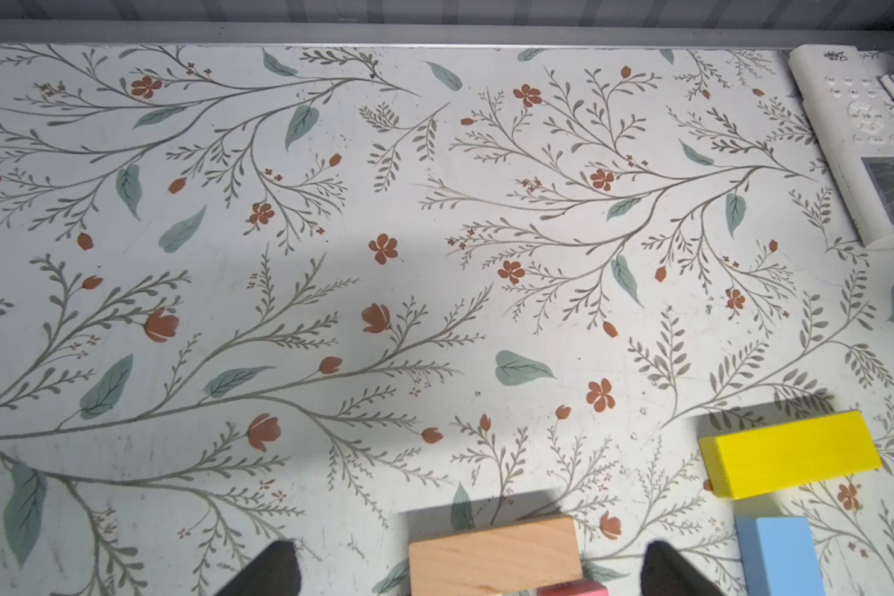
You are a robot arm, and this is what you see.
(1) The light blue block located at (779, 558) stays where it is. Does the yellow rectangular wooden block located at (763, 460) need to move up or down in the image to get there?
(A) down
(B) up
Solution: A
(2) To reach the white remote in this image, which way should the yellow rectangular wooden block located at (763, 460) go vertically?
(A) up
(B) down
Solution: A
